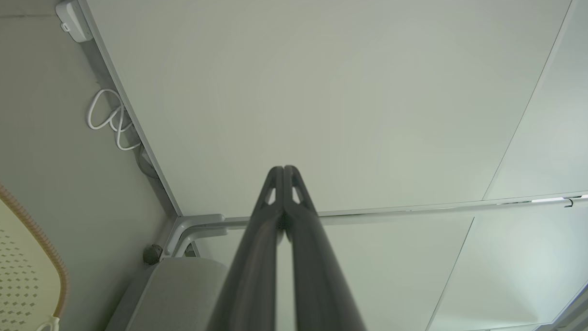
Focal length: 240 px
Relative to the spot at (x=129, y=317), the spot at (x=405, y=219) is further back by 0.344 metres.
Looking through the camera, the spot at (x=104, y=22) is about 0.538 metres away.
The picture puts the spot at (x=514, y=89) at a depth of 0.653 metres.
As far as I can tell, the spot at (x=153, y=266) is 0.694 metres from the camera.
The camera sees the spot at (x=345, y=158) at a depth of 0.789 metres.
